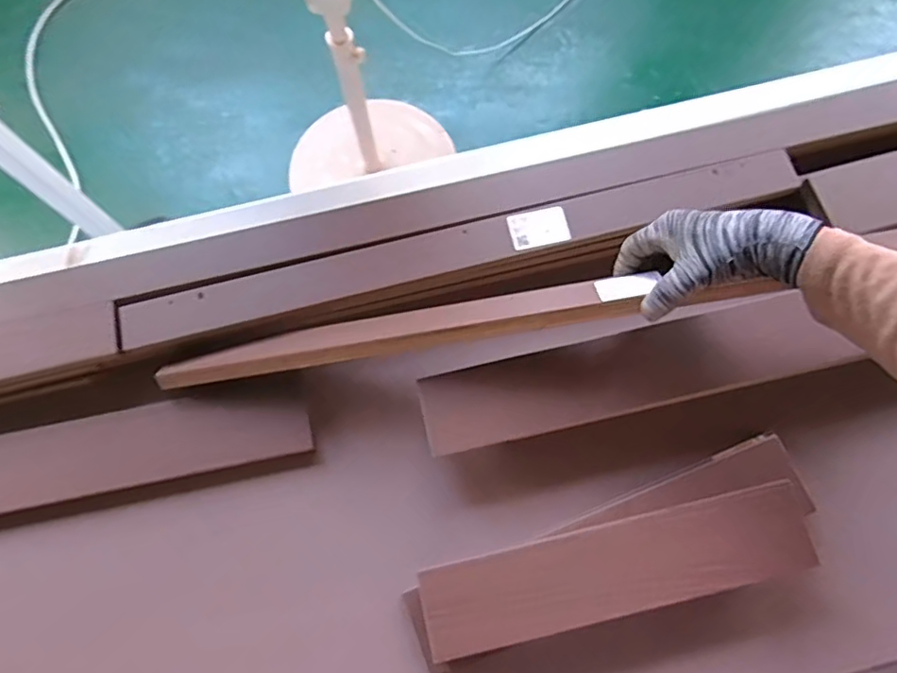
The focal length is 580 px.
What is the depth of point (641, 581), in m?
0.522
